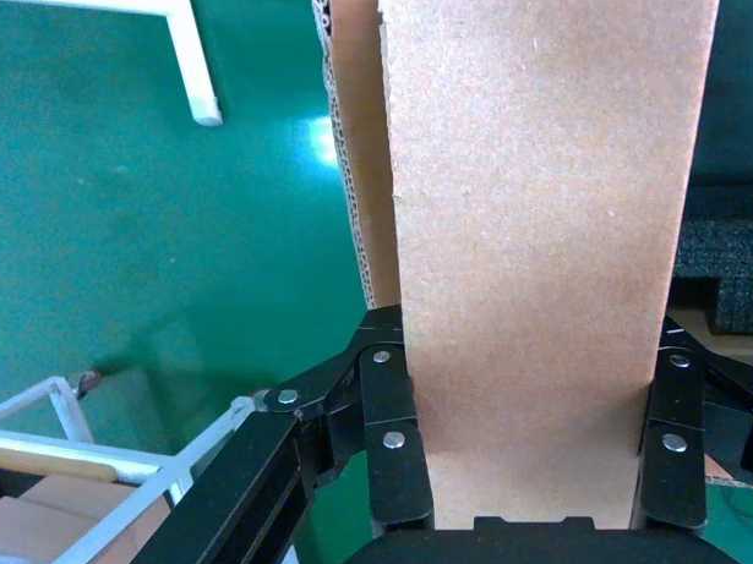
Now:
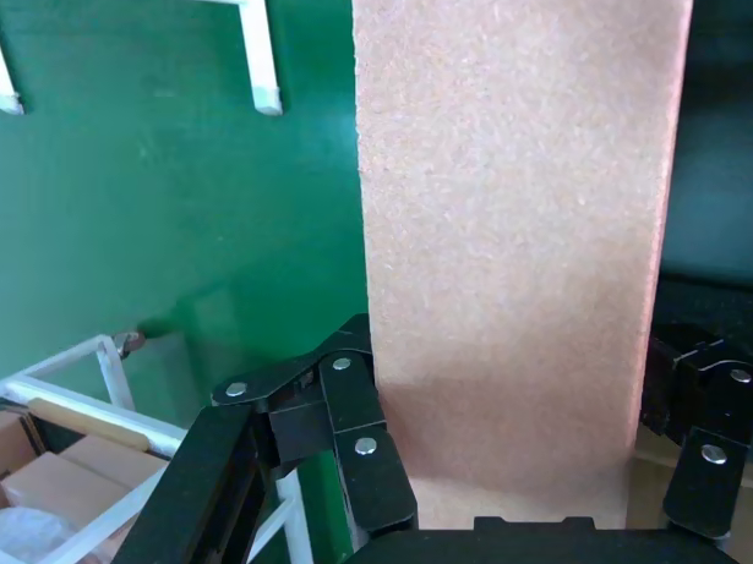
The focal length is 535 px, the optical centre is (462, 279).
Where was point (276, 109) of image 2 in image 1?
[216, 119]
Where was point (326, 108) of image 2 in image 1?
[268, 113]
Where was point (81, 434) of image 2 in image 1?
[39, 476]
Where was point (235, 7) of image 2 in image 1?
[163, 19]
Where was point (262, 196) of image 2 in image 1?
[210, 209]
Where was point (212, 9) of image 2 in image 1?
[138, 23]
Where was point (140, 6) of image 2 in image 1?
[61, 28]
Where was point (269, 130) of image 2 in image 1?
[210, 142]
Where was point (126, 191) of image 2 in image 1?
[66, 223]
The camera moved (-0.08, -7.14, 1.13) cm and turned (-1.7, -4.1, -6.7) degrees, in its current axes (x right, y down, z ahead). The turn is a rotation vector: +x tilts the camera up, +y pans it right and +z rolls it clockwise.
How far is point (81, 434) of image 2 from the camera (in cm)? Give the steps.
Same point in image 1: (39, 476)
Lens distortion: small
Corrected for the turn = (39, 476) rotated by (1.7, 4.1, 6.7) degrees = (84, 403)
Parallax in y = 403 − 434 = -31 px
Pixels from centre = 403 − 279 = 124 px
Depth = (focal length × move down − pixels from centre × move ahead) ÷ parallax = (535 × (-7.14) − 124 × 1.13) ÷ (-31) = (-3819.9 − 140.12) ÷ (-31) = -3960.02 ÷ (-31) = 127.7 cm
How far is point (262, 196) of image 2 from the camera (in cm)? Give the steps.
Same point in image 1: (210, 209)
Lens distortion: small
Corrected for the turn = (210, 209) rotated by (1.7, 4.1, 6.7) degrees = (265, 169)
Parallax in y = 169 − 196 = -27 px
Pixels from centre = 169 − 279 = -110 px
Depth = (focal length × move down − pixels from centre × move ahead) ÷ parallax = (535 × (-7.14) − (-110) × 1.13) ÷ (-27) = (-3819.9 − (-124.3)) ÷ (-27) = -3695.6 ÷ (-27) = 136.9 cm
